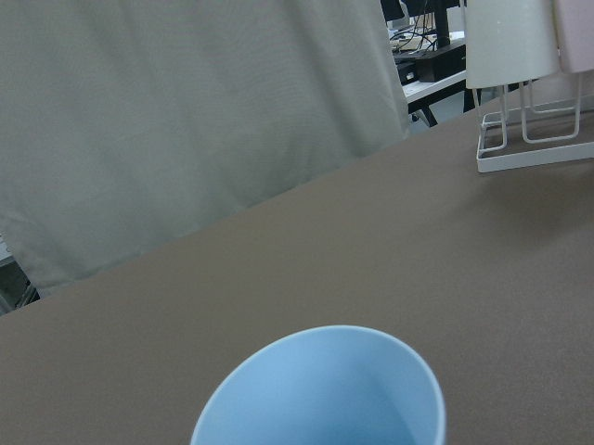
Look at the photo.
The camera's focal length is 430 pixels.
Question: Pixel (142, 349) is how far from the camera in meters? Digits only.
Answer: 0.345

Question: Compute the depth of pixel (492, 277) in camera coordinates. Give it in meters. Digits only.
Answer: 0.281

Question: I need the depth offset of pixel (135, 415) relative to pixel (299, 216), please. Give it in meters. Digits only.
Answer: -0.189

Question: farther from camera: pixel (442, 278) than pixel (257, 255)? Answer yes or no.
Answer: No

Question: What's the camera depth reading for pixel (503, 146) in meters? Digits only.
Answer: 0.419

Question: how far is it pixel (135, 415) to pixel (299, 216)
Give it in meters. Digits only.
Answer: 0.255

